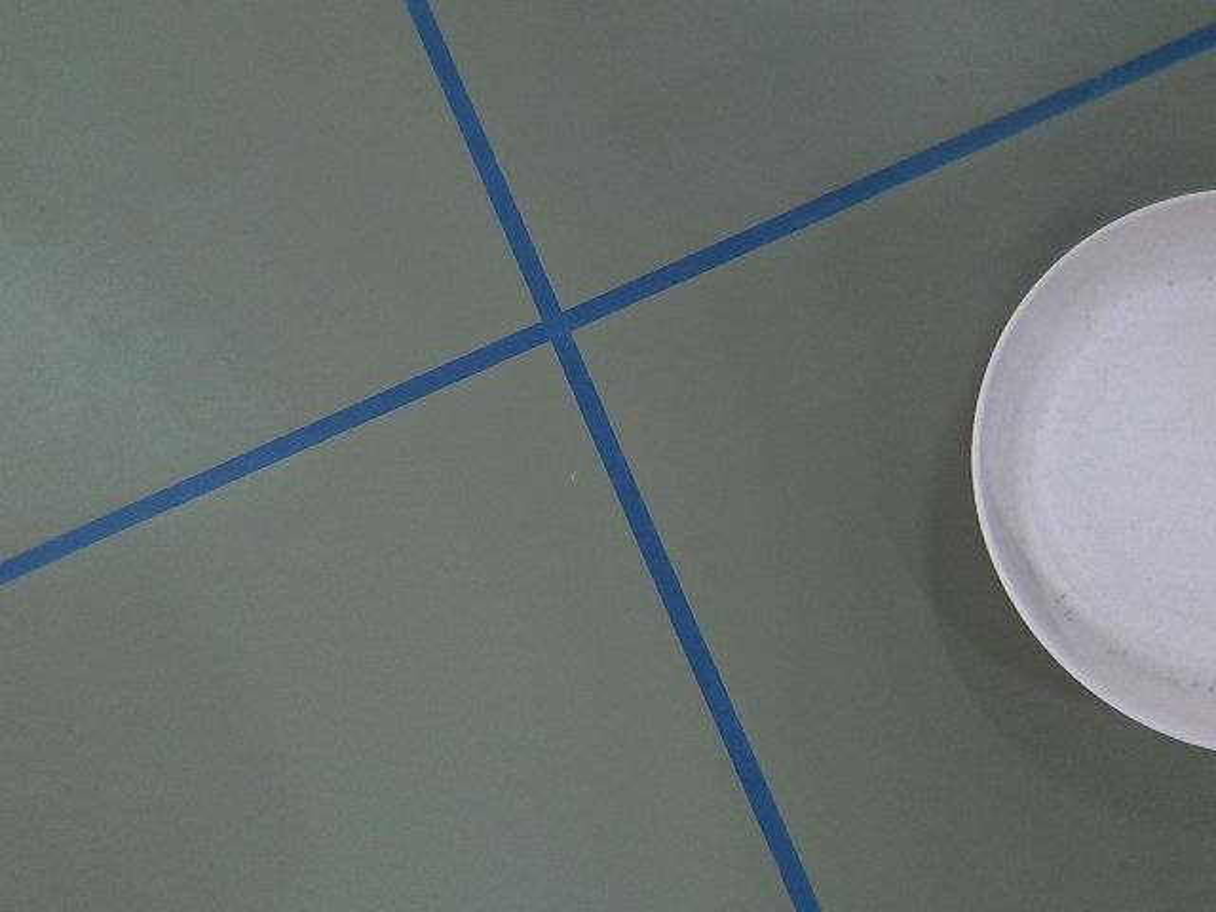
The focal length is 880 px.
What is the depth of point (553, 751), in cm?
38.8
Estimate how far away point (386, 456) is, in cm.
40.5
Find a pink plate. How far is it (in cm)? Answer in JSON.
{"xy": [1123, 477], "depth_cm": 37.8}
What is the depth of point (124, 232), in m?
0.423
